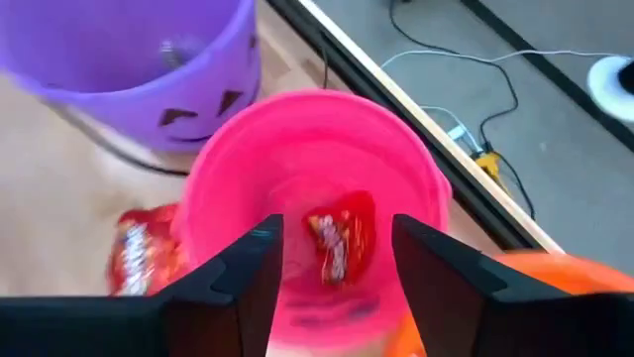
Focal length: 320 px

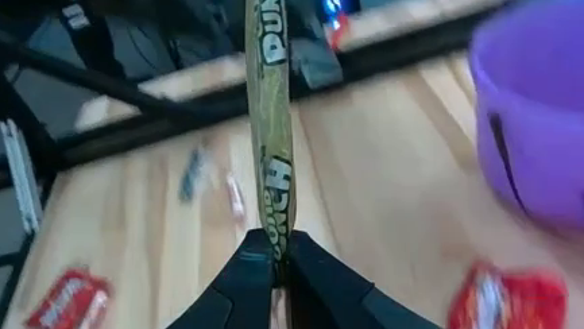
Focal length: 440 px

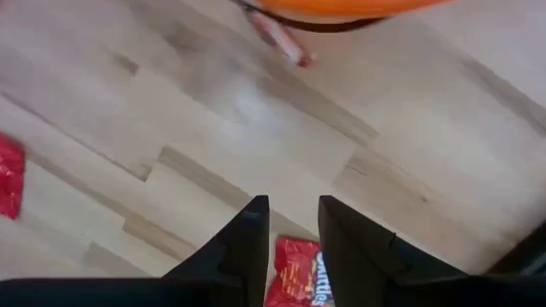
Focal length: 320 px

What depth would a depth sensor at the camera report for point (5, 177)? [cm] Maybe 28.8 centimetres.
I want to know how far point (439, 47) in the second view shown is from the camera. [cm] Estimated at 61.8 centimetres.
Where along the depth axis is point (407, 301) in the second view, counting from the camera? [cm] Maybe 37.5 centimetres.
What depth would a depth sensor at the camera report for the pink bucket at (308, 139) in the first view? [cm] 24.3 centimetres, roughly.
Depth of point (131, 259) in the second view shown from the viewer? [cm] It's 48.1 centimetres away.
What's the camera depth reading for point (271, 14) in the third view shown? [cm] 22.1 centimetres, roughly.
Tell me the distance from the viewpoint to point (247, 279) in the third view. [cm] The depth is 5.9 centimetres.
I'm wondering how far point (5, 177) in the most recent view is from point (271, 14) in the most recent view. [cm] Around 27.5 centimetres.
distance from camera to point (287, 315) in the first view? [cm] The camera is 18.5 centimetres from point (287, 315) in the first view.
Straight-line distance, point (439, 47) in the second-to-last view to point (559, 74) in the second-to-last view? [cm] approx 19.8 centimetres
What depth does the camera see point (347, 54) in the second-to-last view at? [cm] Maybe 64.5 centimetres.
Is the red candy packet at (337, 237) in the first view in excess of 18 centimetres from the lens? yes
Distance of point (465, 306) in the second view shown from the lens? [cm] Estimated at 35.2 centimetres.
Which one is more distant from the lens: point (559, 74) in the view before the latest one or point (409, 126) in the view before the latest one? Point (409, 126) in the view before the latest one is further.
